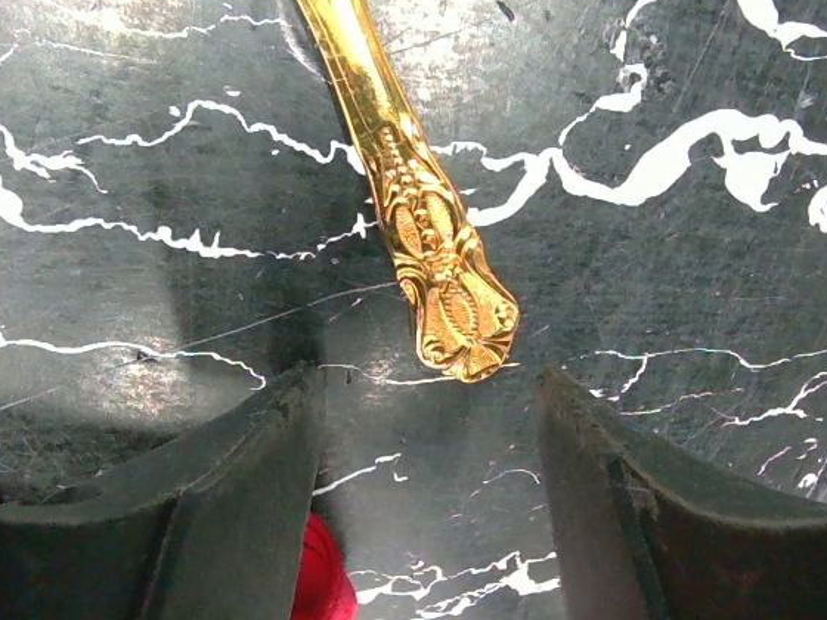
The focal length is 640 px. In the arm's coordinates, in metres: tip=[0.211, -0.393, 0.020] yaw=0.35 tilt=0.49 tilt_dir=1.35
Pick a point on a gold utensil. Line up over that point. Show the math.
Gold utensil: at (465, 312)
Where the gripper would land: (418, 360)
Error right in the image ~ 0.011 m
Error up in the image ~ 0.013 m
Image right, in the arm's axes = (cos(yaw), sin(yaw)) = (cos(0.35), sin(0.35)) = (0.939, 0.343)
Image up, in the arm's axes = (-sin(yaw), cos(yaw)) = (-0.343, 0.939)
Move = error right * image right + error up * image up = 0.011 * (0.939, 0.343) + 0.013 * (-0.343, 0.939) = (0.006, 0.016) m
Target = tip + move = (0.211, -0.393) + (0.006, 0.016) = (0.217, -0.377) m
Distance to move = sqrt(0.006**2 + 0.016**2) = 0.017 m
Lined up before moving (within 0.02 m)? 0.017 < 0.02, so yes
